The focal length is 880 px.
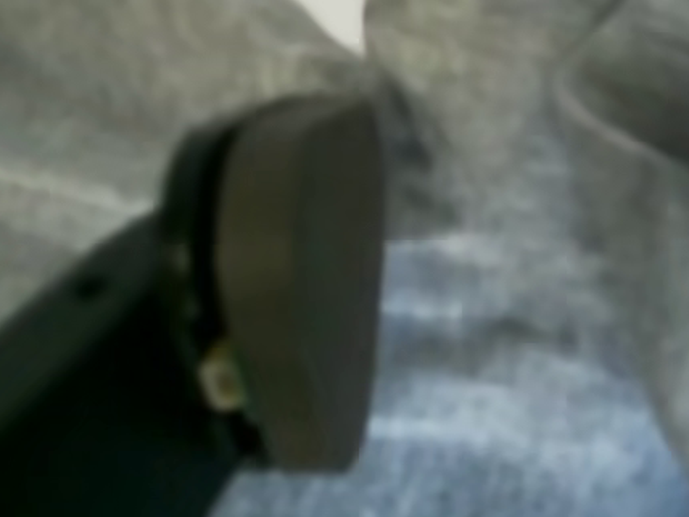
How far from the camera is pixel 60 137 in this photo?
0.538ft

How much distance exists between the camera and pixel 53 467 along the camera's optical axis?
0.075 m

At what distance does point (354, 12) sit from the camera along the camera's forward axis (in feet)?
0.516

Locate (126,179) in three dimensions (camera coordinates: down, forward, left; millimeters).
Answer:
(-13, 157, 34)

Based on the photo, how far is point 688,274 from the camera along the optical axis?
0.105 metres

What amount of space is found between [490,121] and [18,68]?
0.306ft

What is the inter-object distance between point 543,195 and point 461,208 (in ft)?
0.039

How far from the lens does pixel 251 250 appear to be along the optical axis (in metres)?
0.085

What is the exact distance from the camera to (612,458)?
0.117 m

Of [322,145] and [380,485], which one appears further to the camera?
[380,485]

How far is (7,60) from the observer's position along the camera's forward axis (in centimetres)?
17.3

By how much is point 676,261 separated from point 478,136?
3.2cm

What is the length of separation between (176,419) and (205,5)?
0.325 ft

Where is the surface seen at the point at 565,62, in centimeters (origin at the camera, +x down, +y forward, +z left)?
(-2.6, 11.3, -2.9)

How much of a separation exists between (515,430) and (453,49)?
0.053 metres

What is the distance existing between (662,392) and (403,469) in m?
0.042

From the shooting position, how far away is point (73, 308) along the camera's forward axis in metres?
0.084

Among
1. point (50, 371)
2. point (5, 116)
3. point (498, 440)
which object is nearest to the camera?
point (50, 371)

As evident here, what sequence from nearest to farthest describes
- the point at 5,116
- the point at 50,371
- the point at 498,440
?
the point at 50,371
the point at 498,440
the point at 5,116

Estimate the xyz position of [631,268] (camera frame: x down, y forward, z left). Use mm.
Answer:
(1, 110, -37)

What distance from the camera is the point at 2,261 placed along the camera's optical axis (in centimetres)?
16.6
